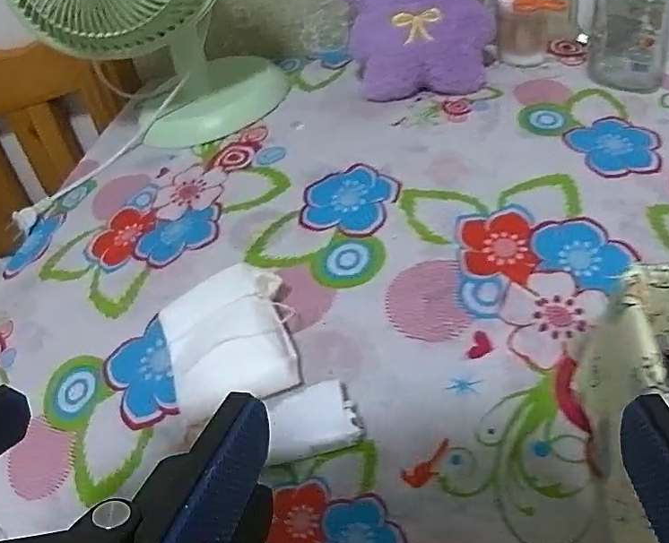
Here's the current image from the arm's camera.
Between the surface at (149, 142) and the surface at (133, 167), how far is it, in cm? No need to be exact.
4 cm.
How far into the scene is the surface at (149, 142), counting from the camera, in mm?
541 mm.
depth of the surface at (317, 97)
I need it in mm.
544 mm.
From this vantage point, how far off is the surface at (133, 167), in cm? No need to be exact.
52 cm.
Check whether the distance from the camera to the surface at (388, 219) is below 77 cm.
Yes.
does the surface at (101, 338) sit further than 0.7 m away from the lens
No.
